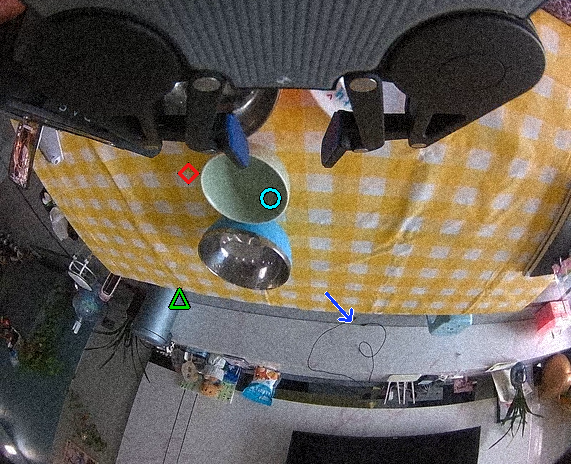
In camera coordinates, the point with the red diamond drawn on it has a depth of 33.7 centimetres.
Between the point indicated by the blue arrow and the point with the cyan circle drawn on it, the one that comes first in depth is the point with the cyan circle drawn on it.
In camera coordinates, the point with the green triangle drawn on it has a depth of 160.3 centimetres.
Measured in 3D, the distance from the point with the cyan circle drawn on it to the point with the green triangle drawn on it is 155.3 centimetres.
